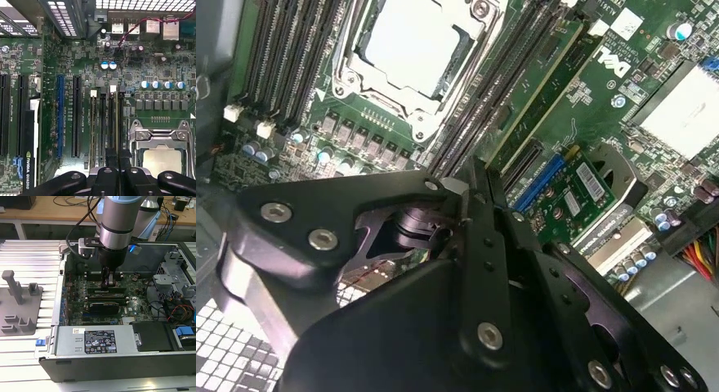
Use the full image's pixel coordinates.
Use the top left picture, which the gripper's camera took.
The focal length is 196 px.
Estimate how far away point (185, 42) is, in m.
0.230
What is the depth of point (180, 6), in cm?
18.1
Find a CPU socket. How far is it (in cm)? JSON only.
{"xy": [160, 155], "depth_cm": 21.6}
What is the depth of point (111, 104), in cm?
22.1
